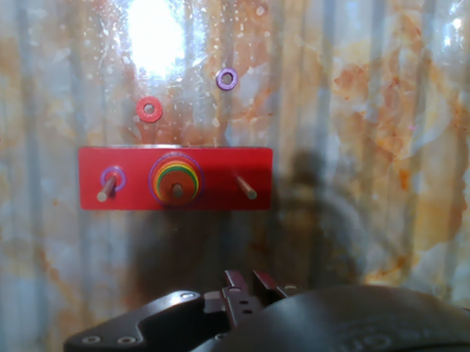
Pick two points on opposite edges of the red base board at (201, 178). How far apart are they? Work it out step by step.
Physical size ≈ 17.9 cm
Edge pixels: (79, 178), (271, 178)
Apparent size = 271 - 79 = 192 px
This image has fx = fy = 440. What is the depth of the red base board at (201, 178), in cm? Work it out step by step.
Depth = focal length × physical size / apparent size = 440 × 17.9 / 192 = 41.0 cm
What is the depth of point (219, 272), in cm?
44.0
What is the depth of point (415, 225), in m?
0.432
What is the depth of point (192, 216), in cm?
42.9
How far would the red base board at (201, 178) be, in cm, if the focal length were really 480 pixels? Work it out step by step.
Depth = focal length × physical size / apparent size = 480 × 17.9 / 192 = 44.8 cm
